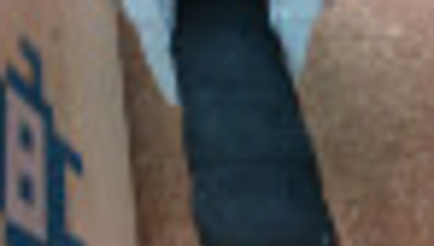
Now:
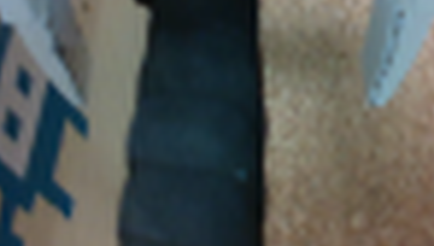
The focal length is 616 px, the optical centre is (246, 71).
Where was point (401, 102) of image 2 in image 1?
out of view
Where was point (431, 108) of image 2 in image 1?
out of view
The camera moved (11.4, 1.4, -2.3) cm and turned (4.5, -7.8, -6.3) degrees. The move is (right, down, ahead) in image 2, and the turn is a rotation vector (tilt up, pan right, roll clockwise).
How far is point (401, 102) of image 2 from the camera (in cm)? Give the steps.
In image 1: out of view, so can't triangulate
Depth: about 30.6 cm
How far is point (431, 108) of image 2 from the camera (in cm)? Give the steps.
In image 1: out of view, so can't triangulate
Depth: about 30.0 cm
